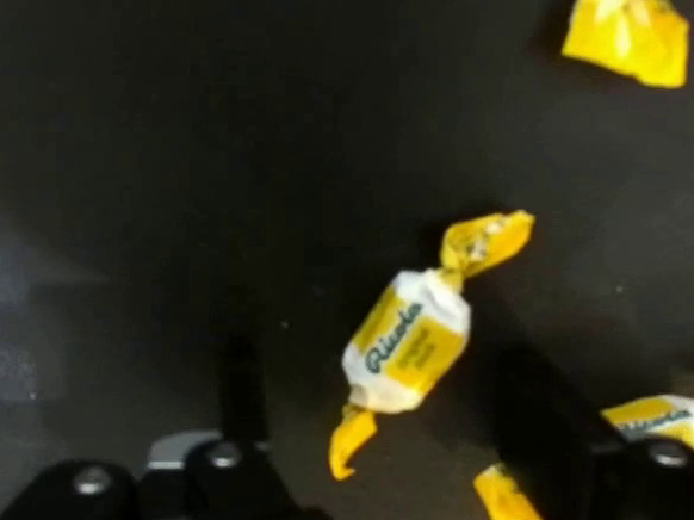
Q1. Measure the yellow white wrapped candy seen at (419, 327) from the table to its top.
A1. 15 millimeters

